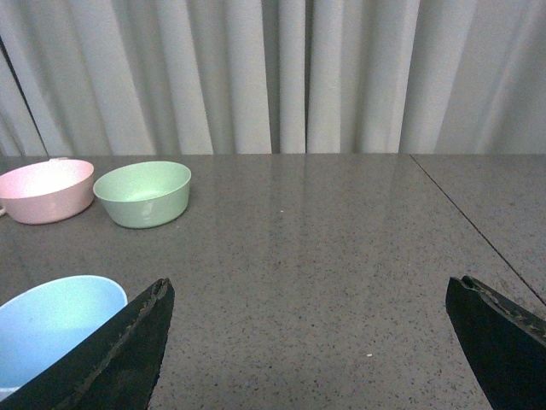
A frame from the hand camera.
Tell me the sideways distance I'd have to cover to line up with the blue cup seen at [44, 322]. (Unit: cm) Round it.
left by 15
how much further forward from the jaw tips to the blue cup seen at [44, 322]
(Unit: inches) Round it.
3
